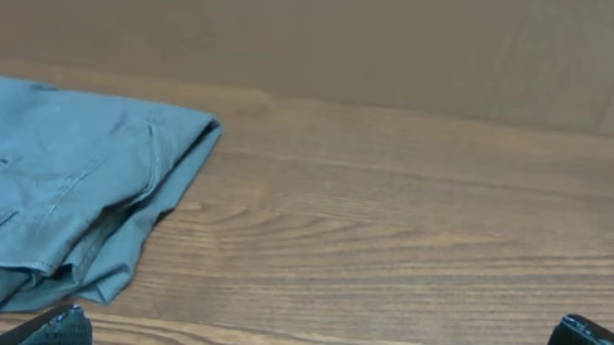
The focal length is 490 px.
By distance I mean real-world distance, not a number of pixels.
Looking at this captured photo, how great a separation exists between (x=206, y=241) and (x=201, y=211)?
0.038 metres

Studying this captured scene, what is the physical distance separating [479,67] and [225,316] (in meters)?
0.439

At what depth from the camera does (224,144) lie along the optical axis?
485mm

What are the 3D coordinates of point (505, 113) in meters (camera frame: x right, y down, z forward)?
(0.256, -0.076, 0.612)

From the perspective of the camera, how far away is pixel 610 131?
2.023 feet

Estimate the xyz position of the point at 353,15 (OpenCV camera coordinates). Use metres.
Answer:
(0.055, -0.183, 0.556)

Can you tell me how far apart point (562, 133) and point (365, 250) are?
38.7 cm

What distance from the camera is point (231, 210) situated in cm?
39.8

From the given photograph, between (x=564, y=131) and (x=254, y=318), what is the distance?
0.502 meters

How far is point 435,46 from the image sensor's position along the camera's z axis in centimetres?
57.1

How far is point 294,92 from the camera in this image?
0.615 metres

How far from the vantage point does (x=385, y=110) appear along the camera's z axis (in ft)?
1.980

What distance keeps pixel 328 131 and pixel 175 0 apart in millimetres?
236

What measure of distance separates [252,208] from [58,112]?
198 mm

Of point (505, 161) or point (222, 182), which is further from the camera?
point (505, 161)

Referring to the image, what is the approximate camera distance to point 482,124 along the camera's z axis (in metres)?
0.607

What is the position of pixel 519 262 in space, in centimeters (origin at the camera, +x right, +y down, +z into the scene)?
(16.9, 7.2, 37.9)

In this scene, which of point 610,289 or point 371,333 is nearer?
point 371,333

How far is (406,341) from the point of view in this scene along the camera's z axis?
301 mm

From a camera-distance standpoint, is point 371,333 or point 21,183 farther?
point 21,183

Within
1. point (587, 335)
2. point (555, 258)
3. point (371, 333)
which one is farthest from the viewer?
point (555, 258)

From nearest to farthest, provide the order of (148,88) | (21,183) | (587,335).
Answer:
(587,335) → (21,183) → (148,88)

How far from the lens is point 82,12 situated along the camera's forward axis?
0.579 metres
